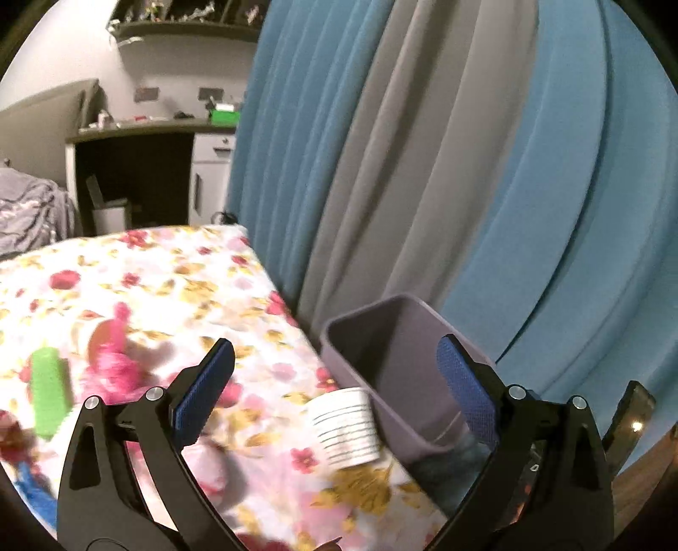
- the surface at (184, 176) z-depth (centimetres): 110.8
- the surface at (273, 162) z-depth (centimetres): 76.0
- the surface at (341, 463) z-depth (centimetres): 18.9
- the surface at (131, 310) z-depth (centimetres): 28.6
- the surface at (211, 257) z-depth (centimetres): 44.6
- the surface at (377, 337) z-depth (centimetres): 47.0
